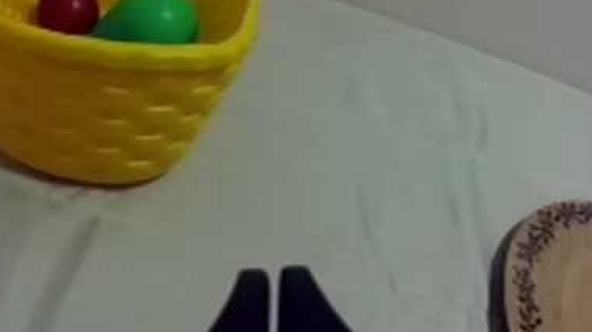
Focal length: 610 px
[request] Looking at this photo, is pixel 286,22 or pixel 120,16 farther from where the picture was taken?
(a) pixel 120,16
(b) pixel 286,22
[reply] (b)
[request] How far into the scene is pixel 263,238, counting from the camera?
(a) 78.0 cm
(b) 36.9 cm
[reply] (b)
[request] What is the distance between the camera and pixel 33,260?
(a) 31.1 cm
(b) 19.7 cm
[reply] (a)
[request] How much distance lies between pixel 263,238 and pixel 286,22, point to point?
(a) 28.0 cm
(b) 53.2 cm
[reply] (a)
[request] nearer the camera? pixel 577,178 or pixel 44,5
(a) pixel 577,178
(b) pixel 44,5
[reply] (b)
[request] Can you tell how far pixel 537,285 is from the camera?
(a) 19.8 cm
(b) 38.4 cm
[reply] (b)
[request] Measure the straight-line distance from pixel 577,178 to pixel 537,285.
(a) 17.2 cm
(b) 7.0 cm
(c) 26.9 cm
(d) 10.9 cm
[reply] (a)
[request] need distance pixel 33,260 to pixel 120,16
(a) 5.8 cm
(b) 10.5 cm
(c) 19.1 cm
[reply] (c)
